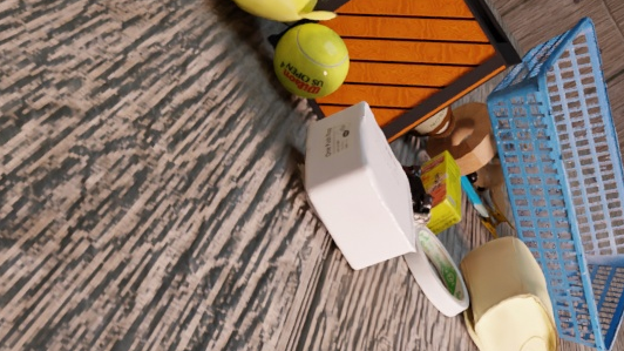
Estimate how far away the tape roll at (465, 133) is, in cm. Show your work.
Endpoints: (468, 102), (468, 174)
True size ~ 8.6 cm
Size in the image = 174 - 102 = 72 px
Focal length ~ 1080 px
Distance = focal length * true size / size in the image = 1080 * 8.6 / 72 = 129.0 cm
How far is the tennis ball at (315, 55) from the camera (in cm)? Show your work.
Endpoints: (272, 60), (349, 60)
True size ~ 6.7 cm
Size in the image = 349 - 272 = 77 px
Distance = focal length * true size / size in the image = 1080 * 6.7 / 77 = 94.0 cm
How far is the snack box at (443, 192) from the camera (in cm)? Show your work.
Endpoints: (439, 154), (448, 228)
True size ~ 8.0 cm
Size in the image = sqrt((448 - 439)**2 + (228 - 154)**2) = 75 px
Distance = focal length * true size / size in the image = 1080 * 8.0 / 75 = 115.2 cm
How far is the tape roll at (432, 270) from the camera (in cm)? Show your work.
Endpoints: (417, 228), (468, 307)
True size ~ 8.8 cm
Size in the image = sqrt((468 - 417)**2 + (307 - 228)**2) = 94 px
Distance = focal length * true size / size in the image = 1080 * 8.8 / 94 = 101.1 cm
